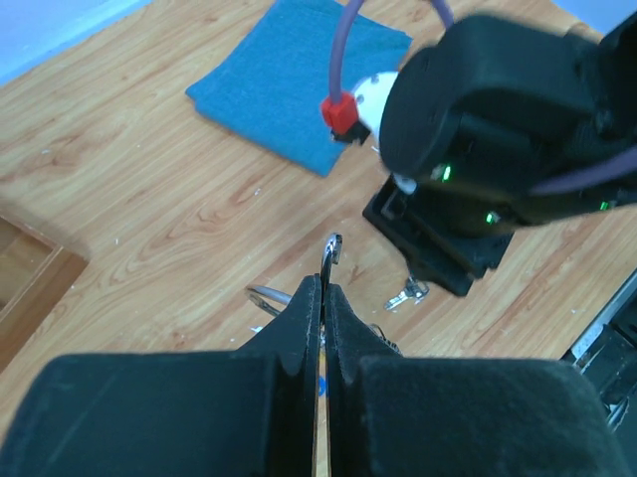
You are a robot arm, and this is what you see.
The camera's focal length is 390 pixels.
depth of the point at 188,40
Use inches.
21.2 in
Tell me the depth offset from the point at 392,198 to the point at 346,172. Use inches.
8.2 in
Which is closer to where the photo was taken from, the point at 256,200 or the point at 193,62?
the point at 256,200
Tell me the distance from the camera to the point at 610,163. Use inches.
5.9 in
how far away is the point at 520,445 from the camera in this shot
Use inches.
1.2 in
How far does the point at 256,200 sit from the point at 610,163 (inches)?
14.0 in
